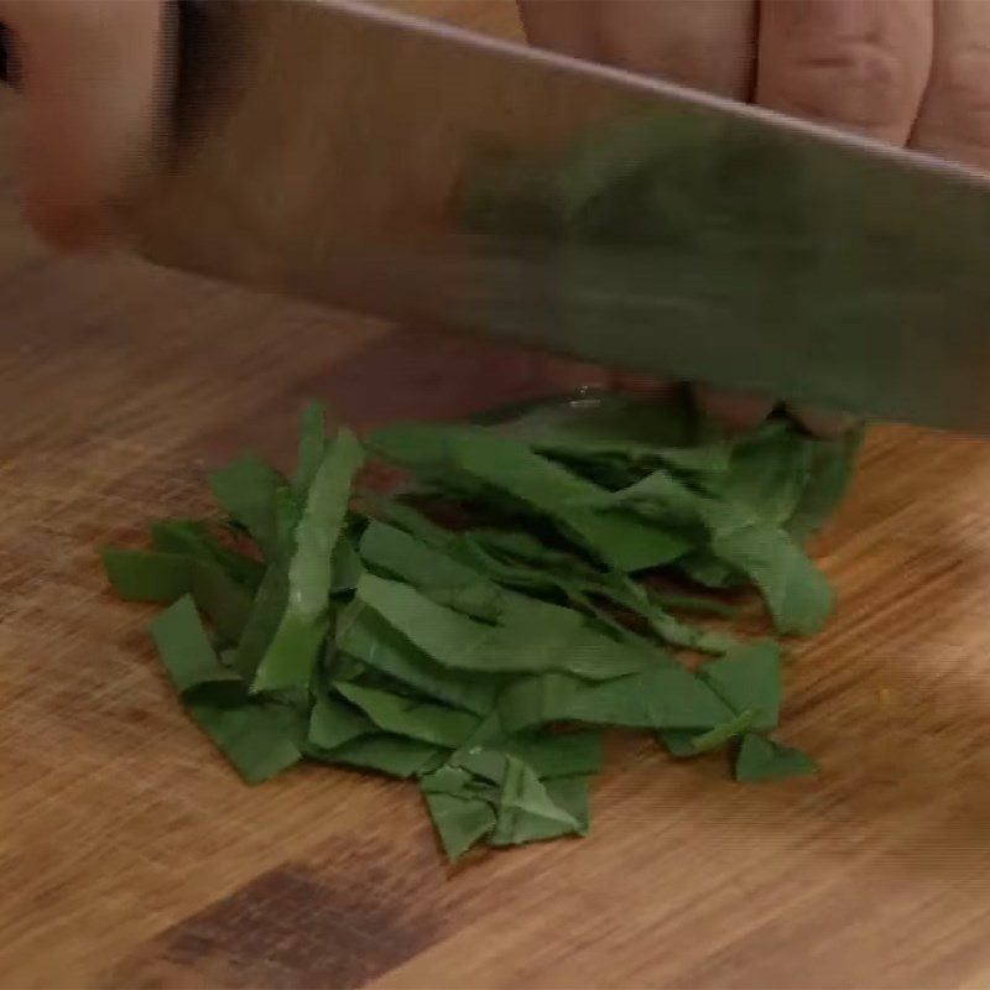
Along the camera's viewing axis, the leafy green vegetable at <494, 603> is 13.5 inches out.
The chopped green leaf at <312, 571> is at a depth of 13.3 inches.
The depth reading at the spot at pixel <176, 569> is 13.8 inches.
